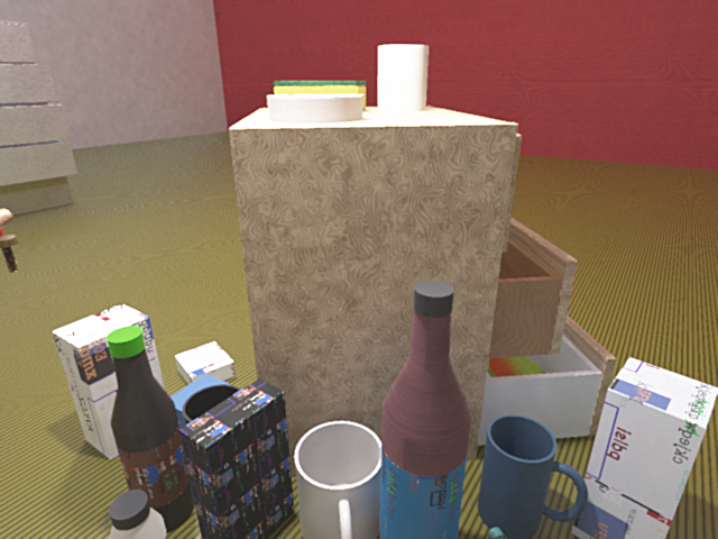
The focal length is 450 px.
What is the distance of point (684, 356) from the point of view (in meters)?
0.785

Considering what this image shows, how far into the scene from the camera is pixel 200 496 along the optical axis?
1.358 feet

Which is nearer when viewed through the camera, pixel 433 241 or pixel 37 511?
pixel 433 241

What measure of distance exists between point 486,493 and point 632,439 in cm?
15.8

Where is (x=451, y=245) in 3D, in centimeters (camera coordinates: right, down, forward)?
(9.4, -2.4, 45.4)

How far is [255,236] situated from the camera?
42.8 cm

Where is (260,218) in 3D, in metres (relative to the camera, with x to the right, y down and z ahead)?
(-0.092, -0.048, 0.422)

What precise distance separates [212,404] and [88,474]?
0.572 feet

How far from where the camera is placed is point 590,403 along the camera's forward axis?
1.897 feet

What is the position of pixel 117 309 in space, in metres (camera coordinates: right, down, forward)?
(-0.320, 0.053, 0.594)

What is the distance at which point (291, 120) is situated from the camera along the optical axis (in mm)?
434

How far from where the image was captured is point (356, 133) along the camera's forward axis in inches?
15.81

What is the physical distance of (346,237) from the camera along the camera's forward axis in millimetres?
438

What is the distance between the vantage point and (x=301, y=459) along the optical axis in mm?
478

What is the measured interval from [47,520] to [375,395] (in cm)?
38.8

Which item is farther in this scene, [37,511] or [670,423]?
[37,511]

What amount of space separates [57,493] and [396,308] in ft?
1.501

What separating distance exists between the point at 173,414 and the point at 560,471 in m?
0.392

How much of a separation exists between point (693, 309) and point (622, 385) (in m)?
0.708

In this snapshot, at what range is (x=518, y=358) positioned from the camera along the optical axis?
699mm

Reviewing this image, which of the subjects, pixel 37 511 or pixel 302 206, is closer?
pixel 302 206
